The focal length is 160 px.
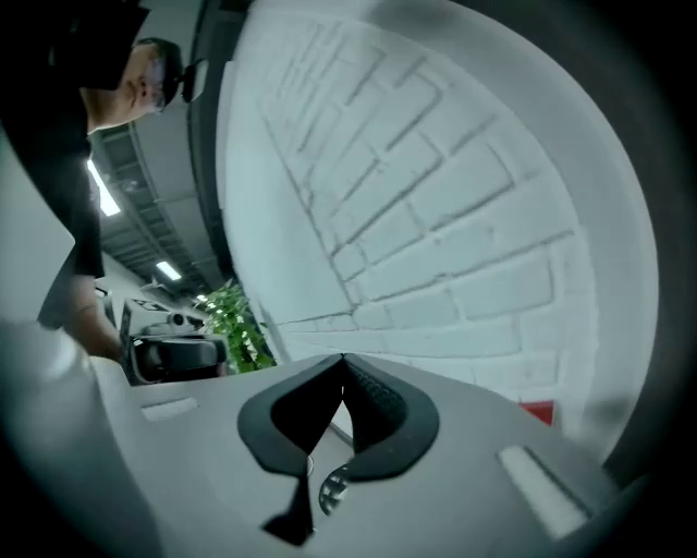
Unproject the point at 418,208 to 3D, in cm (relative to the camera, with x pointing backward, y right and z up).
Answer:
(-19.9, 9.2, 9.0)

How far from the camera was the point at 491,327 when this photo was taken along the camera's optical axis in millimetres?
166

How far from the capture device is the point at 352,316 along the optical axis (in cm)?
38.8

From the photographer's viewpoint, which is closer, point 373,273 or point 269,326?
point 373,273

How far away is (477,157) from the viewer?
0.125 meters

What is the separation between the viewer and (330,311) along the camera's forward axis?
45.3cm

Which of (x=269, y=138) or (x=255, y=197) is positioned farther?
(x=255, y=197)

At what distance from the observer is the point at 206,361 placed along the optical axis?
11.6 cm

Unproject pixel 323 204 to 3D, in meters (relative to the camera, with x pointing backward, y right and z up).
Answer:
(-0.333, -0.054, 0.155)

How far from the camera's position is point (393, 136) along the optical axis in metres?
0.181

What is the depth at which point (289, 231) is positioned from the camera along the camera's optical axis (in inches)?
19.36

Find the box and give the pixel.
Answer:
[536, 413]

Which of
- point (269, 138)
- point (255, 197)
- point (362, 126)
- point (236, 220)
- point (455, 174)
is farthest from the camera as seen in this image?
point (236, 220)

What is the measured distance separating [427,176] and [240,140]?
3.528ft

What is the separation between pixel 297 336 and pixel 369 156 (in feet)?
2.736

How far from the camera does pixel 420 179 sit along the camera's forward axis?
18.2cm

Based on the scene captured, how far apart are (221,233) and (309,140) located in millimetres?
3744

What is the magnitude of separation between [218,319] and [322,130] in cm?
148.2
